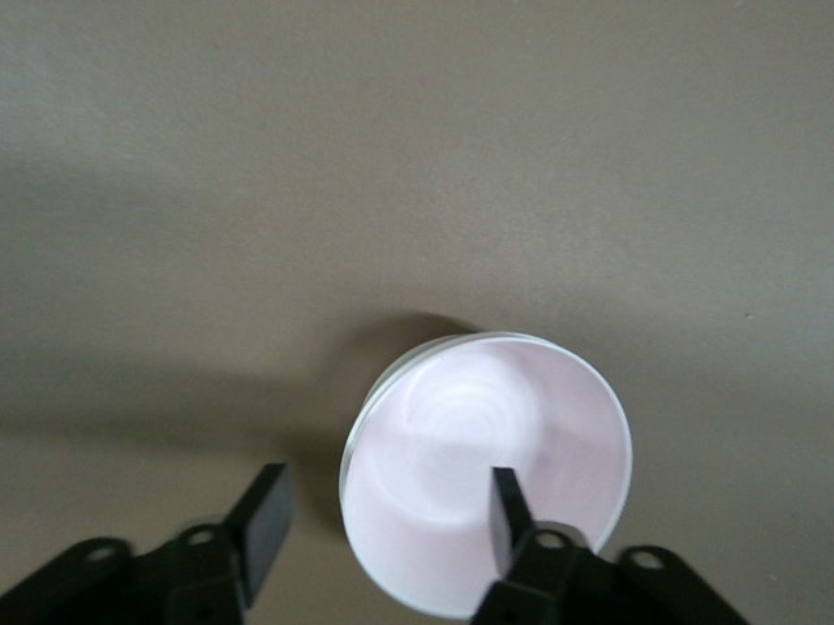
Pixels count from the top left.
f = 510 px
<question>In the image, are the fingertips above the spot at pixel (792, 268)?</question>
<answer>No</answer>
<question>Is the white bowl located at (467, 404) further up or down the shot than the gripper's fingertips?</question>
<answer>Up</answer>
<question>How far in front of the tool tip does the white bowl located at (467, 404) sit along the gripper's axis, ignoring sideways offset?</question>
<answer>60 millimetres</answer>
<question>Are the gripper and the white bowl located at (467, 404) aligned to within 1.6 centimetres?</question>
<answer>No</answer>
